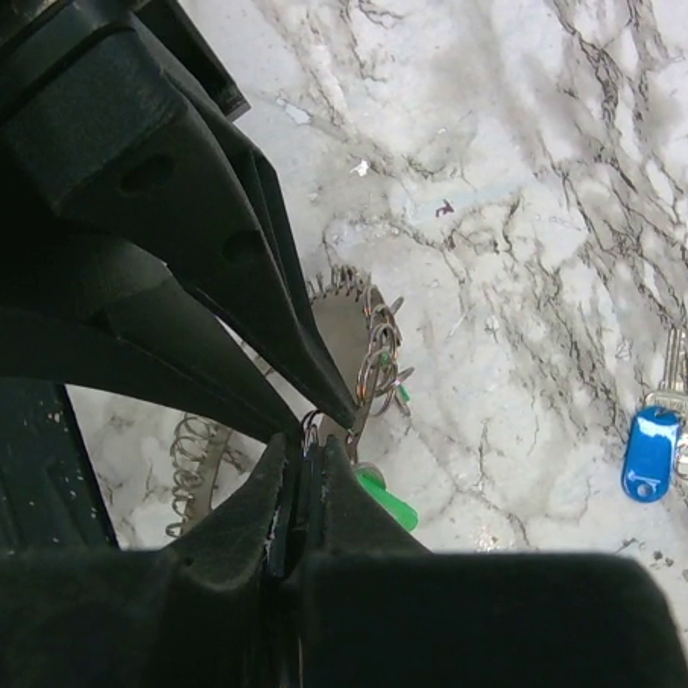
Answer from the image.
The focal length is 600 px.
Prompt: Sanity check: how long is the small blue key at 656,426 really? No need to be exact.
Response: about 5 cm

